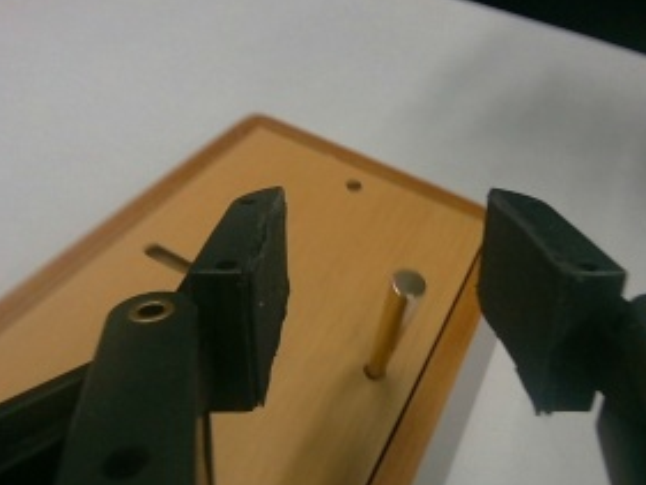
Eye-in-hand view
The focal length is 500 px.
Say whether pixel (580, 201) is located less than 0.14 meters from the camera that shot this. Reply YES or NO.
NO
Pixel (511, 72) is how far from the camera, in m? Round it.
0.31 meters
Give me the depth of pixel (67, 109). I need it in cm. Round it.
24 centimeters
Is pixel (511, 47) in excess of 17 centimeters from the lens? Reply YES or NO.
YES
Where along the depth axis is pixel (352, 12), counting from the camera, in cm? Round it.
35 centimeters
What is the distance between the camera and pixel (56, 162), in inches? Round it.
8 inches
